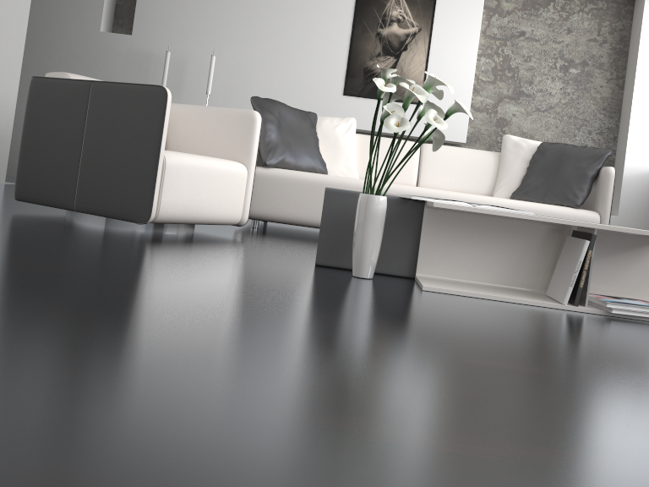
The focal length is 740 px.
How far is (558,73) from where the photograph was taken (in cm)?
696

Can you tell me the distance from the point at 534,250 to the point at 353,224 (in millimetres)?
715

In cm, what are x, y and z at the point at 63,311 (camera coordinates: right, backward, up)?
(-53, -155, -14)

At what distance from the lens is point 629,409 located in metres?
1.37

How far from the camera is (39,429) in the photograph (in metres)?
0.90

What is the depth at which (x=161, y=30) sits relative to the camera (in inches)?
273

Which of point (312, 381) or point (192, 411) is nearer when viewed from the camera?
point (192, 411)

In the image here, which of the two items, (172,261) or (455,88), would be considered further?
(455,88)

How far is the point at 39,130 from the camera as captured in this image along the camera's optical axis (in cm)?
355

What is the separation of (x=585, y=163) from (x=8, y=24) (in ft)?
13.6

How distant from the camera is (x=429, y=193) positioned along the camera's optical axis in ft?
14.6

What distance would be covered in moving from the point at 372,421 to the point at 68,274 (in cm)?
119

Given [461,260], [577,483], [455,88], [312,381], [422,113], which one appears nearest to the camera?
[577,483]

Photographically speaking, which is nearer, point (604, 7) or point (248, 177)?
point (248, 177)

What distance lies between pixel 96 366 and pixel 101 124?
7.80ft

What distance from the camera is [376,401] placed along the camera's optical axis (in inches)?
47.4

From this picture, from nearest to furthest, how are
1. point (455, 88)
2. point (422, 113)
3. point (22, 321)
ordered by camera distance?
point (22, 321) < point (422, 113) < point (455, 88)

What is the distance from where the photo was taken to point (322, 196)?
4468mm

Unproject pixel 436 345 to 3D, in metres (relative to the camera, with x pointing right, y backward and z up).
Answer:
(0.25, -1.72, -0.23)

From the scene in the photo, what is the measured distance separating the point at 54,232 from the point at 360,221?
1.19 meters

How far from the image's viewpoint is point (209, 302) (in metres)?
1.87

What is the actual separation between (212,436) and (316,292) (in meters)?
1.34

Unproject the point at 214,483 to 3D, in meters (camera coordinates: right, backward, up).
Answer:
(-0.12, -0.82, -0.25)
